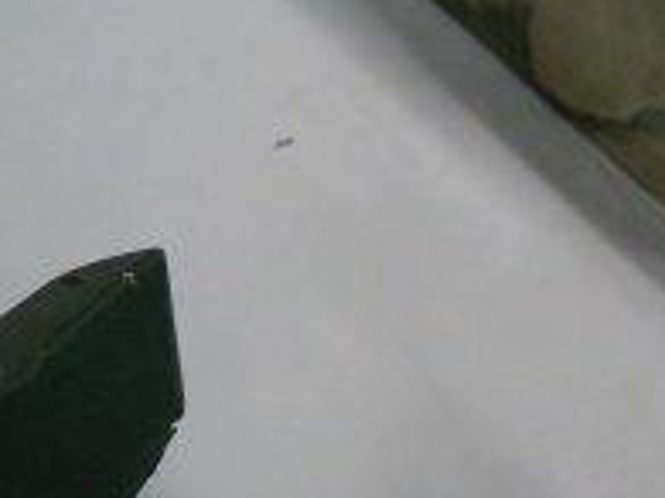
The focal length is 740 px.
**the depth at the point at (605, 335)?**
The point at (605, 335) sits about 198 mm away.

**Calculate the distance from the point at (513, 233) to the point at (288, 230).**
It comes to 67 mm.

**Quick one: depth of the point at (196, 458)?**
202 mm.

